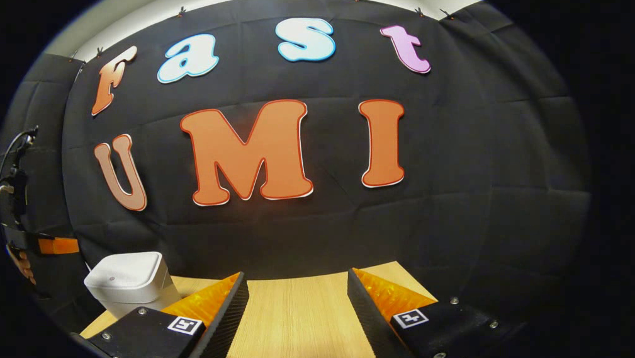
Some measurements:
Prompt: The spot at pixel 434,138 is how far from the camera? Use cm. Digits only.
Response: 58

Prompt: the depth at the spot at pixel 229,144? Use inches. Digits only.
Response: 18

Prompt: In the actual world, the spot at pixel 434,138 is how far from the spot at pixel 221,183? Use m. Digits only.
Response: 0.66

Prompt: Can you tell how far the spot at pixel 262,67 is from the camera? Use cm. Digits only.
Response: 46

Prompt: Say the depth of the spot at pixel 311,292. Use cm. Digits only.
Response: 51

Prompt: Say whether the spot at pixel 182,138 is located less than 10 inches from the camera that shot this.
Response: Nope

